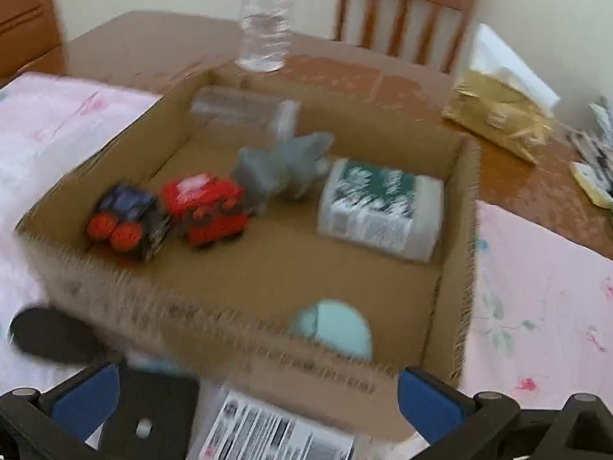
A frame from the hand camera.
Operator: If the camera can't move and both are equally far away, which of the red toy engine or the cardboard box at pixel (214, 310) would need a more telephoto setting to fill the picture?
Robot: the red toy engine
Operator: Could a hand that only just wraps around the cardboard box at pixel (214, 310) manage to wrap around the red toy engine?
Robot: yes
Operator: Would taping a card over the right half of the image leave the red toy engine mostly uncovered?
Robot: yes
